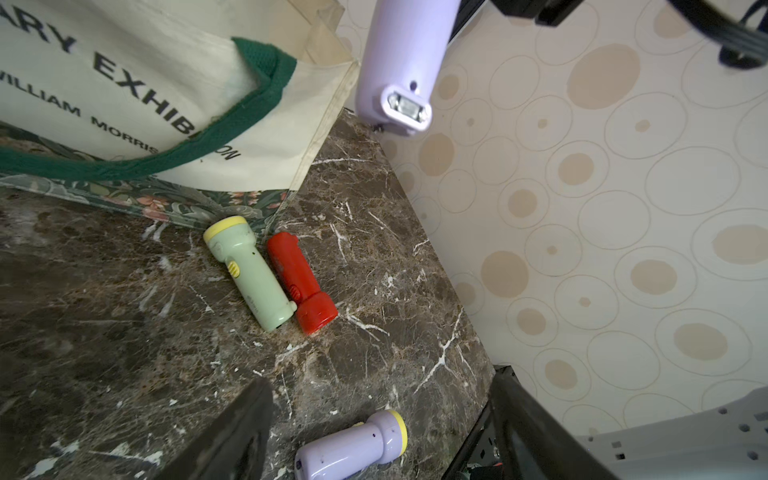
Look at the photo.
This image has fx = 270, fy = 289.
**find the forward offset of the pale green flashlight at (230, 239) from the fingertips along the tool axis**
19.0 centimetres

**How much more must the gripper move forward for its fingers to be level with the red flashlight at (316, 312)?**
17.9 centimetres

**Tell me whether the jaws would still fall short of the lilac flashlight at (409, 34) once pushed 10 centimetres along their axis. Reply YES or NO.**
NO

**how much sideways and how much vertical for the gripper to target the lilac flashlight at (409, 34)**
Right: 1.2 centimetres, up: 10.9 centimetres

